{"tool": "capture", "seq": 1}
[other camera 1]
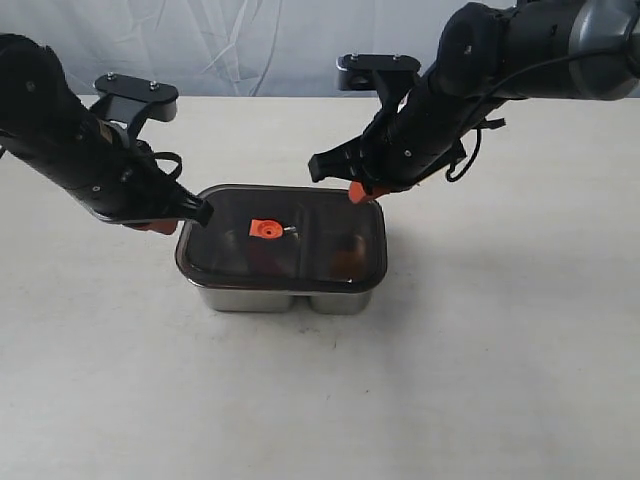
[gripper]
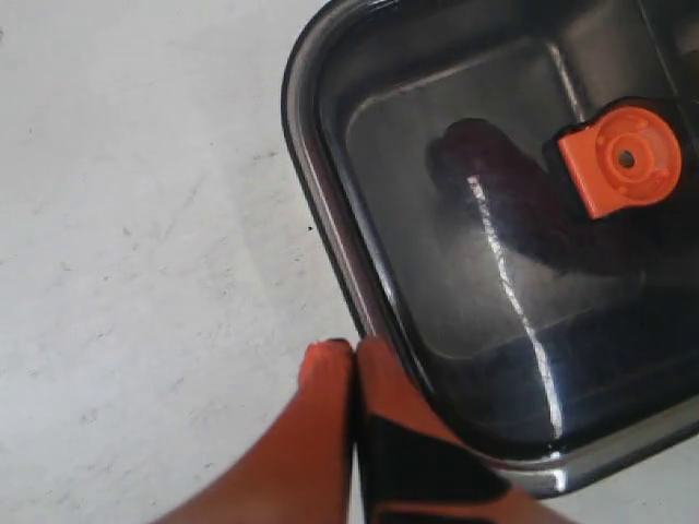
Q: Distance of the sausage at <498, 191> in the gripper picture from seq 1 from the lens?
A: ~22.4 cm.
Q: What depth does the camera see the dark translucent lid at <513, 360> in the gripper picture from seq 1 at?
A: ~22.5 cm.
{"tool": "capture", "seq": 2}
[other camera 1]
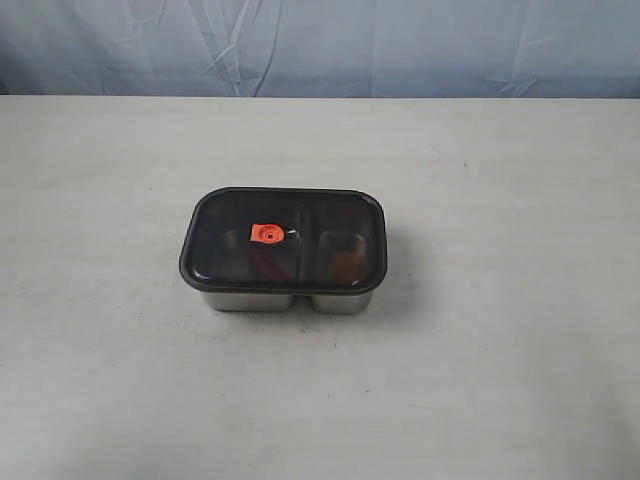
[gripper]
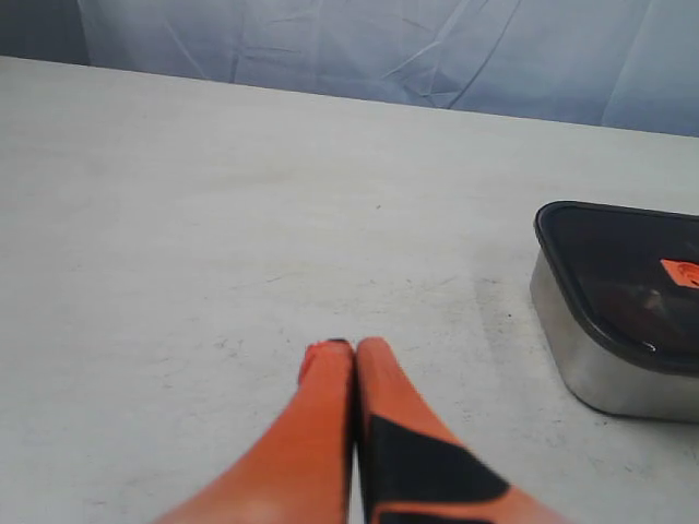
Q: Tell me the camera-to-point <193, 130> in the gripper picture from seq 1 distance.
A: ~22.6 cm.
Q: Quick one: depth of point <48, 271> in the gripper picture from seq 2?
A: ~36.8 cm.
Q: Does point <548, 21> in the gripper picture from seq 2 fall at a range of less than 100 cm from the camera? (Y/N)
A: Y.
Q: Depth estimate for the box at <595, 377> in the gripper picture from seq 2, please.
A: ~31.2 cm.
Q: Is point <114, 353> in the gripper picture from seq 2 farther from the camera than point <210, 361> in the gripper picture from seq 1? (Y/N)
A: Y.
